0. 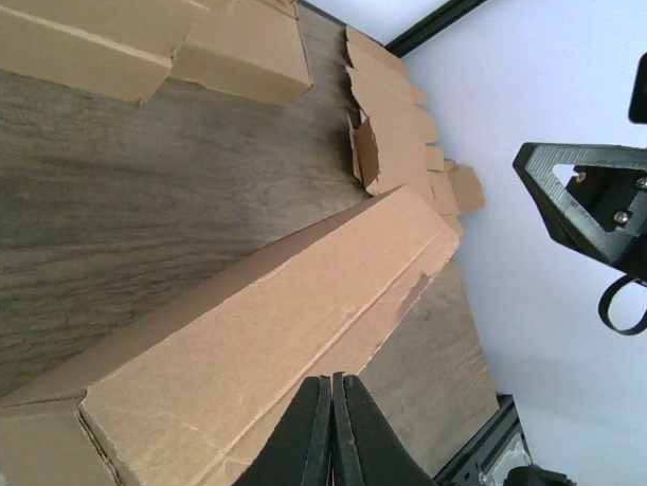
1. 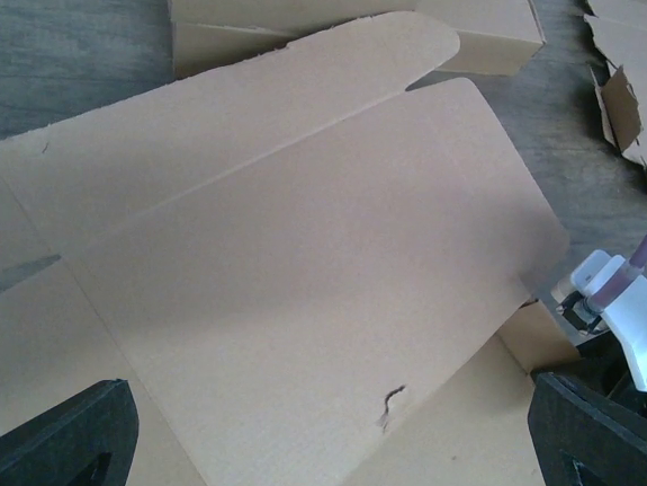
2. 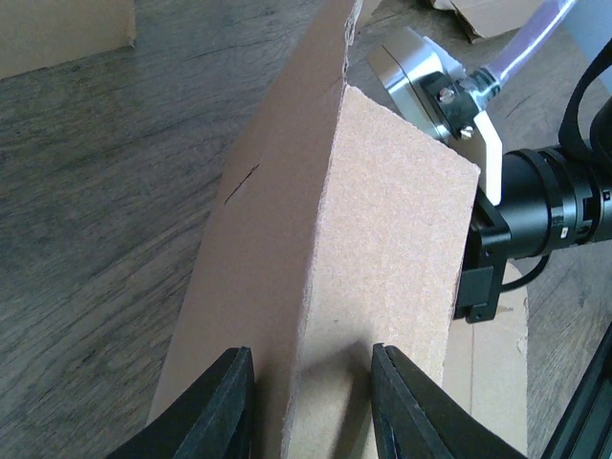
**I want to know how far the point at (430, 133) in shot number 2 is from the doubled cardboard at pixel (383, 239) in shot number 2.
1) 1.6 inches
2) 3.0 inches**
2

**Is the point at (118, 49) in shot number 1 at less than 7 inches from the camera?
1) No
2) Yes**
1

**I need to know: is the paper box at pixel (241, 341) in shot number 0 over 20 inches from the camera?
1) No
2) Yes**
1

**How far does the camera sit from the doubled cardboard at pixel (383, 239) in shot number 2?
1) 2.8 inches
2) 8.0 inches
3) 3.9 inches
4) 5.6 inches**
3

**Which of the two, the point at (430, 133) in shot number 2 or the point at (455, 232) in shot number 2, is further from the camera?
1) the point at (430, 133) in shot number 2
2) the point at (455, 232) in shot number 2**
1

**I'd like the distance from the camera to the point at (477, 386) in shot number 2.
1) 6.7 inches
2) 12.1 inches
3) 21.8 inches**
2

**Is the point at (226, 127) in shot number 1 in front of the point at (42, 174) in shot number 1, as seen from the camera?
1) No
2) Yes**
1

